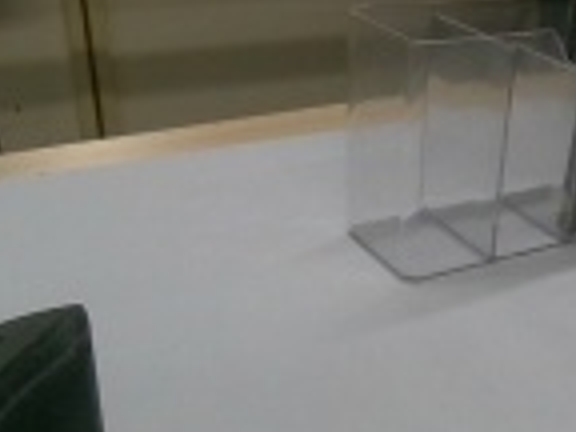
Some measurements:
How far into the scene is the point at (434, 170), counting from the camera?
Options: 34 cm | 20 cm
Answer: 34 cm
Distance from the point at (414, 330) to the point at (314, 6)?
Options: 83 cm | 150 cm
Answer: 150 cm
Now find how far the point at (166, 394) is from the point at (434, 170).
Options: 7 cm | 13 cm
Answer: 13 cm
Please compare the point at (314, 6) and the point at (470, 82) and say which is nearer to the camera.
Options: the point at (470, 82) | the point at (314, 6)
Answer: the point at (470, 82)
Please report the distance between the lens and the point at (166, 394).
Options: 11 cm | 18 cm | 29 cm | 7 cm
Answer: 29 cm
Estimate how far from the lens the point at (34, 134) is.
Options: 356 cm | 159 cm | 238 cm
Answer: 159 cm
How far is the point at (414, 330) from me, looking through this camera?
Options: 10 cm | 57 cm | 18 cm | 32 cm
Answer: 32 cm
